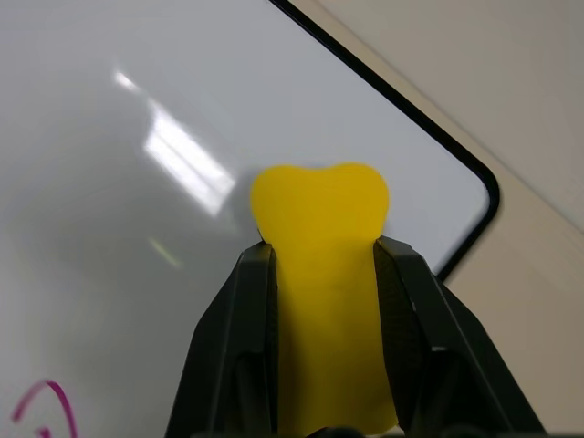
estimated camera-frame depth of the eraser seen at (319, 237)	3.8 inches
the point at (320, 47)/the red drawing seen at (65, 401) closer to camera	the red drawing seen at (65, 401)
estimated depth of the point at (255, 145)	4.7 inches
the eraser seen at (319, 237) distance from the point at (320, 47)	2.8 inches
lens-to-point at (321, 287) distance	3.6 inches
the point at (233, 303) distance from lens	2.7 inches
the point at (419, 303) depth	2.7 inches
